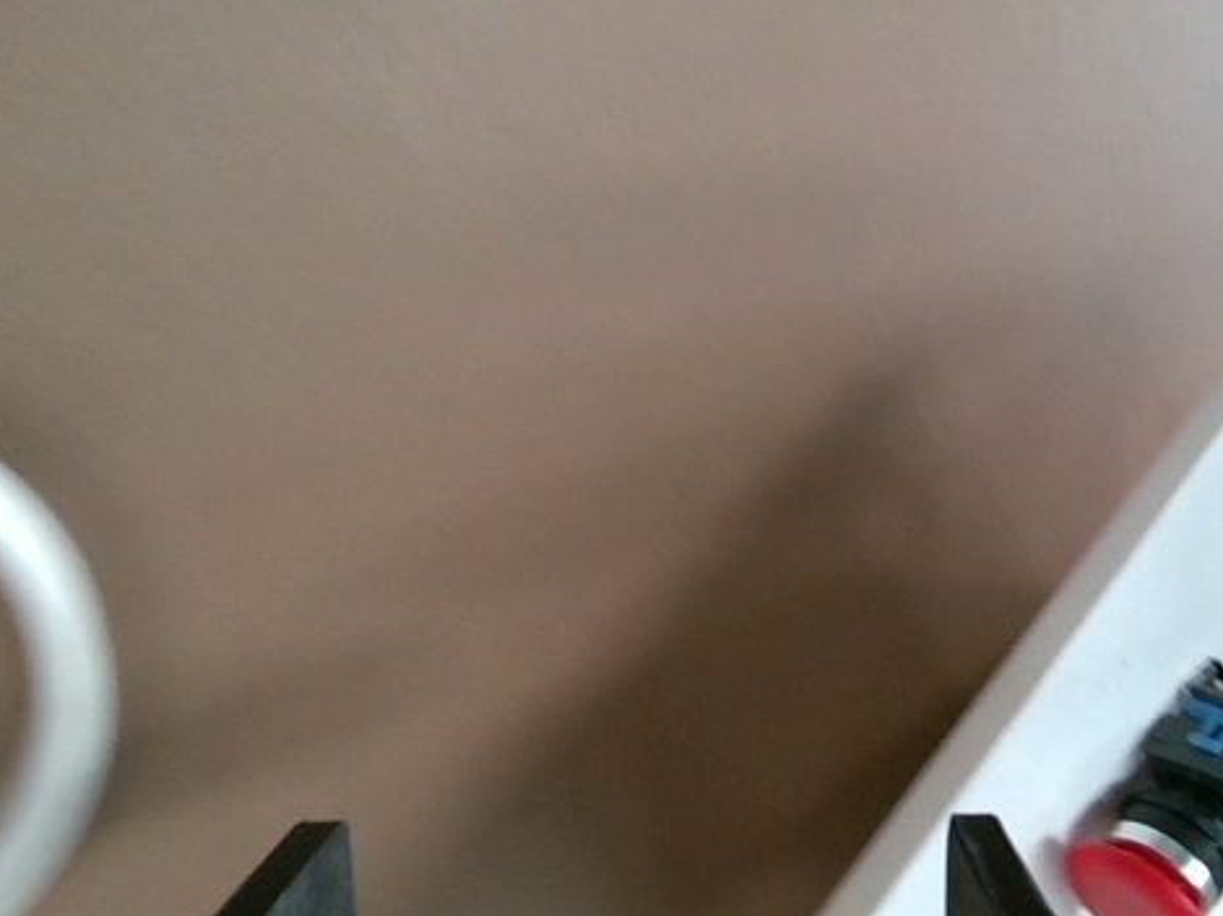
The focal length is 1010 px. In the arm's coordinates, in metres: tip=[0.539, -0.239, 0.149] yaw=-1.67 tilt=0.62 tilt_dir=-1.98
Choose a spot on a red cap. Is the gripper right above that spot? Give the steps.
Red cap: pixel (1135, 891)
Spot straight below the gripper: (372, 558)
Error right in the picture ~ 0.159 m
Error up in the picture ~ -0.091 m
Picture right, in the arm's axes = (cos(yaw), sin(yaw)) = (cos(-1.67), sin(-1.67)) = (-0.099, -0.995)
Picture up, in the arm's axes = (-sin(yaw), cos(yaw)) = (0.995, -0.099)
Move = error right * picture right + error up * picture up = 0.159 * (-0.099, -0.995) + (-0.091) * (0.995, -0.099) = (-0.106, -0.149) m
New position = tip + move = (0.539, -0.239) + (-0.106, -0.149) = (0.433, -0.388) m
Distance to move = sqrt((-0.106)**2 + (-0.149)**2) = 0.183 m
Lined up (within 0.02 m)? 0.183 >= 0.02, so no
